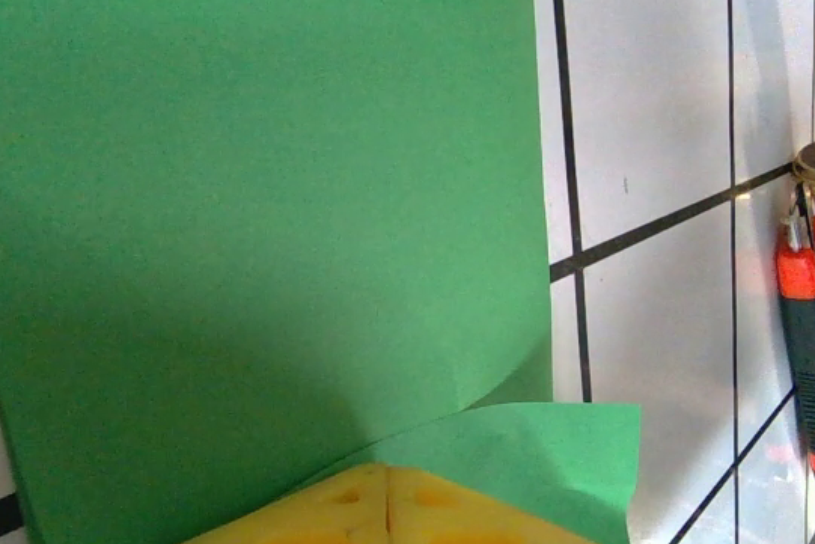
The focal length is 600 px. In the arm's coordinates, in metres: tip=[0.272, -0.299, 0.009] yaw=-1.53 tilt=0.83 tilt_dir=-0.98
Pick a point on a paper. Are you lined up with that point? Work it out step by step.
Paper: pixel (240, 187)
Going straight down, the gripper lands at: (367, 492)
Error right in the image ≈ -0.022 m
Error up in the image ≈ 0.047 m
Image right, in the arm's axes = (cos(yaw), sin(yaw)) = (cos(-1.53), sin(-1.53)) = (0.041, -0.999)
Image up, in the arm's axes = (-sin(yaw), cos(yaw)) = (0.999, 0.041)
Move = error right * image right + error up * image up = -0.022 * (0.041, -0.999) + 0.047 * (0.999, 0.041) = (0.046, 0.024) m
Target = tip + move = (0.272, -0.299) + (0.046, 0.024) = (0.318, -0.275) m
Length of the move = sqrt(0.046^2 + 0.024^2) = 0.052 m
Lined up (within 0.02 m)? 0.052 >= 0.02, so no
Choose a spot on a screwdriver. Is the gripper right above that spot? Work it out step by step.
Screwdriver: pixel (814, 368)
Going straight down, the gripper lands at: (367, 492)
Error right in the image ≈ 0.241 m
Error up in the image ≈ -0.013 m (as if seen from straight overhead; perspective puts the point's pixel above the landing spot)
Image right, in the arm's axes = (cos(yaw), sin(yaw)) = (cos(-1.53), sin(-1.53)) = (0.041, -0.999)
Image up, in the arm's axes = (-sin(yaw), cos(yaw)) = (0.999, 0.041)
Move = error right * image right + error up * image up = 0.241 * (0.041, -0.999) + (-0.013) * (0.999, 0.041) = (-0.003, -0.241) m
Target = tip + move = (0.272, -0.299) + (-0.003, -0.241) = (0.269, -0.540) m
Length of the move = sqrt((-0.003)^2 + (-0.241)^2) = 0.241 m
Lined up (within 0.02 m)? 0.241 >= 0.02, so no
